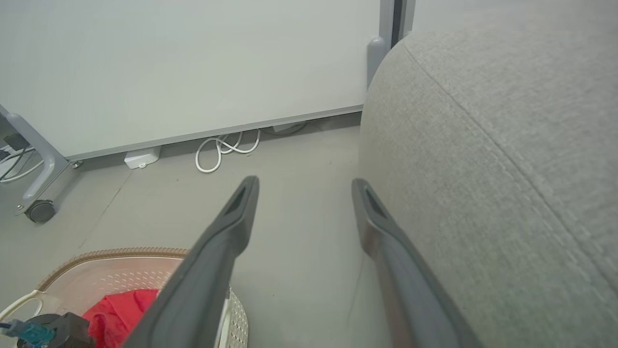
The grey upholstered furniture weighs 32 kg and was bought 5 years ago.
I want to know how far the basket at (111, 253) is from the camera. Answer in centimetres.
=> Approximately 32.6 cm.
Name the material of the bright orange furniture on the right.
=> It's grey, not orange, and covered in fabric.
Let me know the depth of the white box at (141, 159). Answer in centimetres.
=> Approximately 71.2 cm.
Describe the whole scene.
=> A gripper's two grey fingers reach out over a pale grey floor, with a rounded grey upholstered piece of furniture on the right and a basket of items at the lower left. A large white panel on a wheeled frame stands at the back, with a looped white cable on the floor by its lower edge.
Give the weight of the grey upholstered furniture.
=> The grey upholstered furniture weighs 32 kg.
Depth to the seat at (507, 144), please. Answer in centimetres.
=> Approximately 11.5 cm.
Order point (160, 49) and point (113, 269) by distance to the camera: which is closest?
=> Point (113, 269).
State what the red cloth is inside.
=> The red cloth is in the light-coloured basket.
